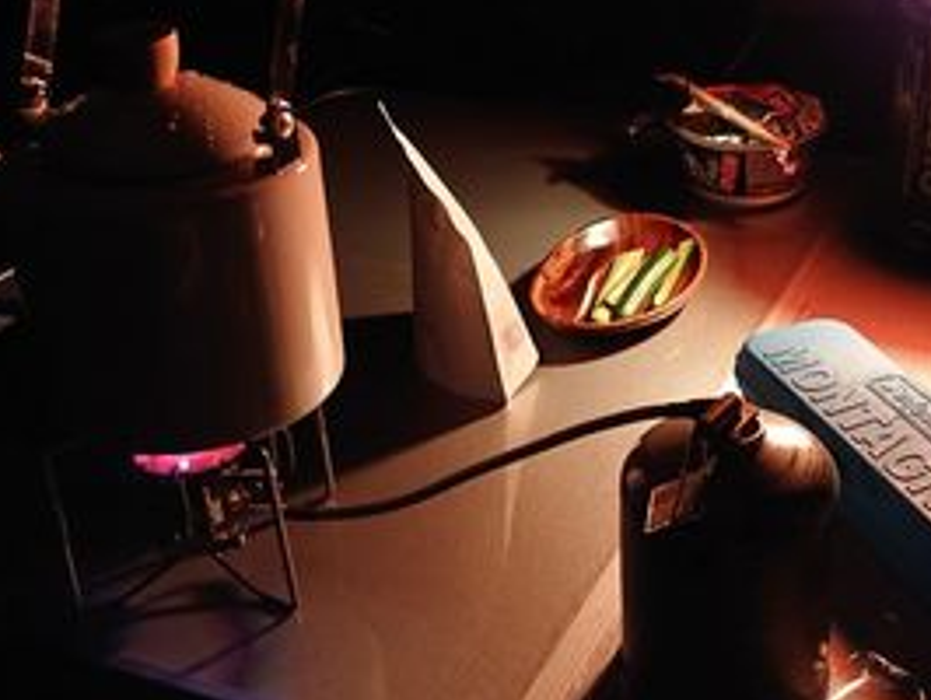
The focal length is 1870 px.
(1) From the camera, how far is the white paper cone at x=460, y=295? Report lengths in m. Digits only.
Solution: 0.994
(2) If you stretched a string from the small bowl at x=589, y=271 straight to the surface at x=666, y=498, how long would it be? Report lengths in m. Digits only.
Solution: 0.415
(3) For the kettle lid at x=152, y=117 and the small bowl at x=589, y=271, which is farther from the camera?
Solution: small bowl
